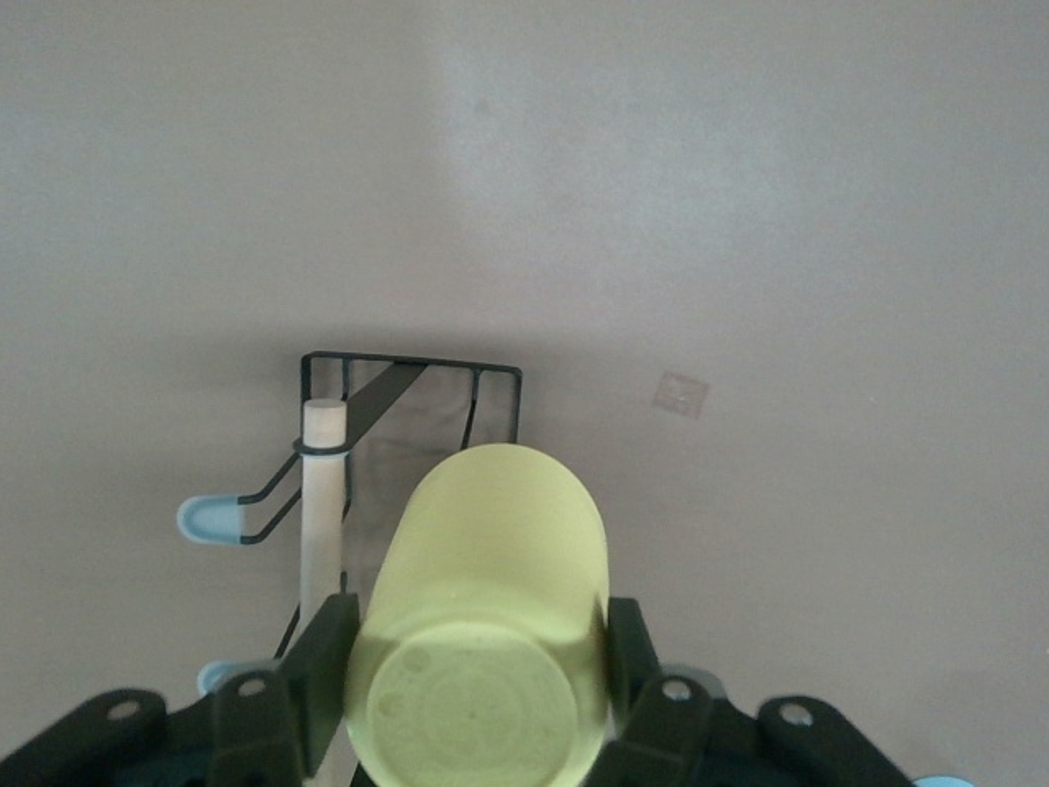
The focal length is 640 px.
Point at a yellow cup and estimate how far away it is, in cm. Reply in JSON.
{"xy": [479, 687], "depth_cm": 12.5}
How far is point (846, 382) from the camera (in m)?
0.379
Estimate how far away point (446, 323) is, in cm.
37.7
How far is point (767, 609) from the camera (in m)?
0.411
